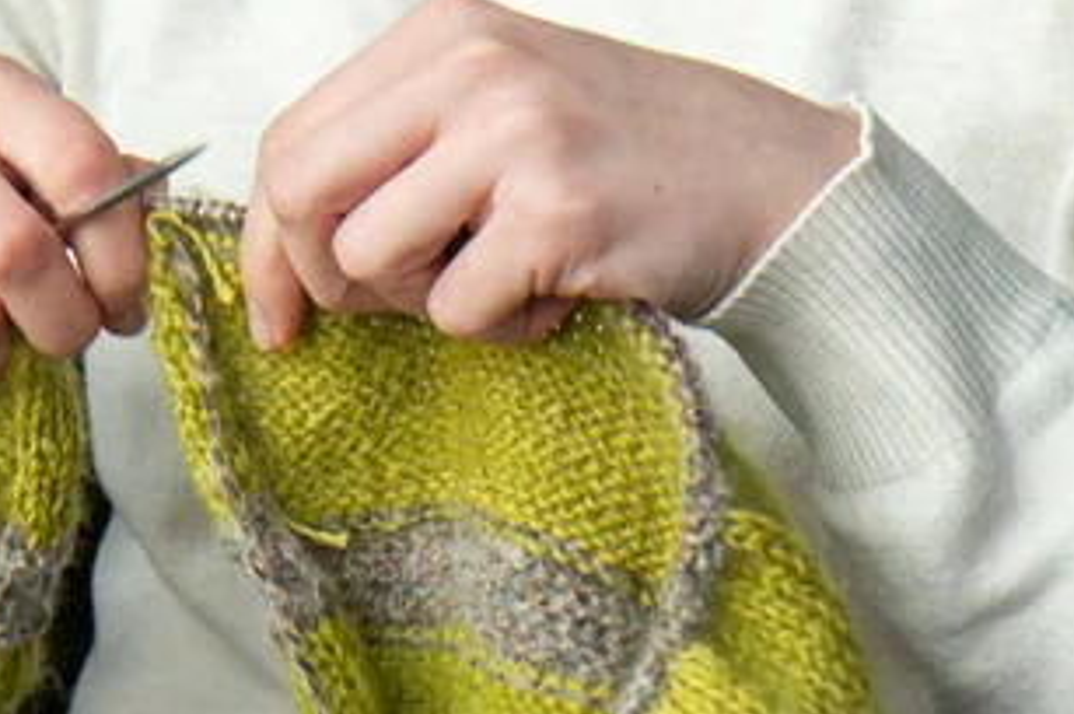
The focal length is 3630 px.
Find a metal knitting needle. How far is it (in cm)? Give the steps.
Pixel: (127, 187)
Edge pixels: (54, 229), (204, 145)
Apparent size = √((204 − 54)² + (229 − 145)²) = 172 px
Physical size ≈ 4.5 cm
Distance = focal length × physical size ÷ apparent size = 3630 × 4.5 ÷ 172 = 95.0 cm
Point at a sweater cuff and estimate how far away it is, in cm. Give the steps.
Pixel: (886, 313)
Edge pixels: (834, 481), (928, 166)
Apparent size = √((928 − 834)² + (481 − 166)²) = 329 px
Physical size ≈ 8.5 cm
Distance = focal length × physical size ÷ apparent size = 3630 × 8.5 ÷ 329 = 93.8 cm
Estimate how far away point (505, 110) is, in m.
0.912
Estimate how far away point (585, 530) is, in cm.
93.1
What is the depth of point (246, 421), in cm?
98.6
